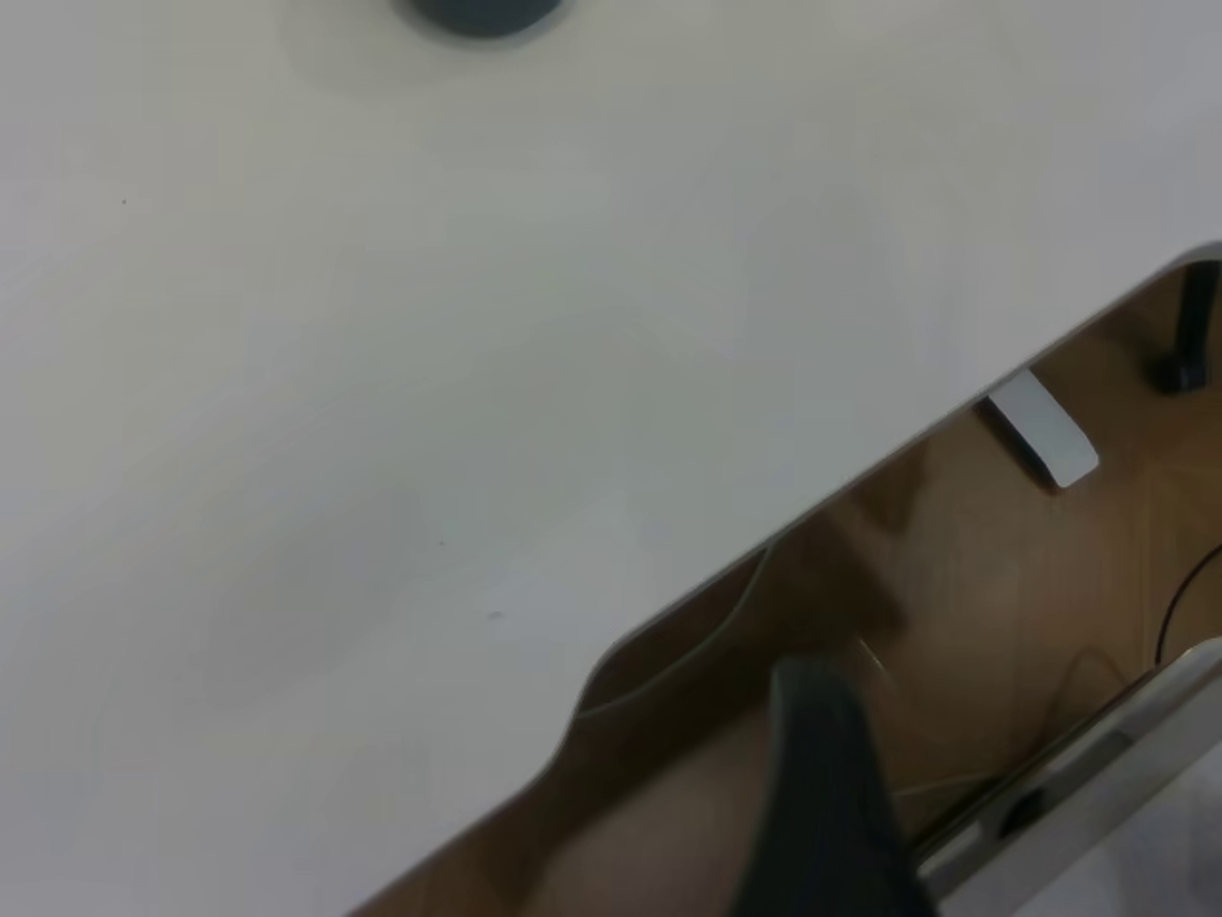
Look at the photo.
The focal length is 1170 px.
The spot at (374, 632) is 0.0 inches above the table.
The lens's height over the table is 17.8 inches.
